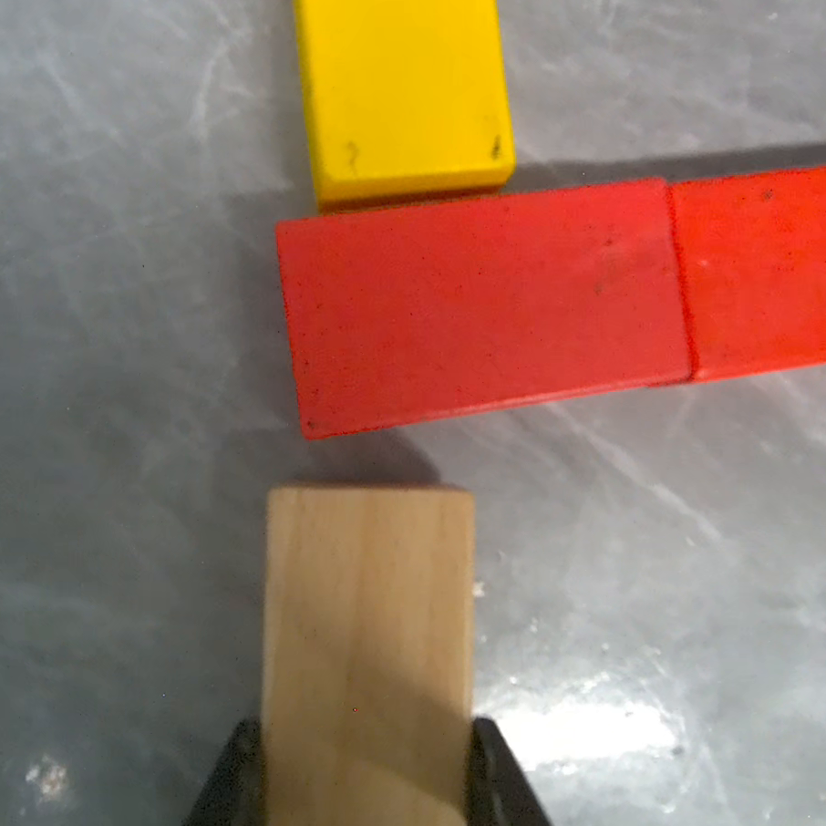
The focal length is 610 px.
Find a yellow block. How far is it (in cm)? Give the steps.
Position in the image: (396, 15)
Edge pixels: (295, 32), (497, 8)
Apparent size = √((497 - 295)² + (32 - 8)²) = 203 px
Real size ≈ 3.1 cm
Depth = focal length × real size / apparent size = 610 × 3.1 / 203 = 9.3 cm
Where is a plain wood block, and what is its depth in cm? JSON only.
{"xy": [366, 657], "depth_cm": 7.8}
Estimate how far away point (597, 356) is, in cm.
9.3
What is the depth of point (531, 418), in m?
0.11
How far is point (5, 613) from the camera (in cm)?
9.3
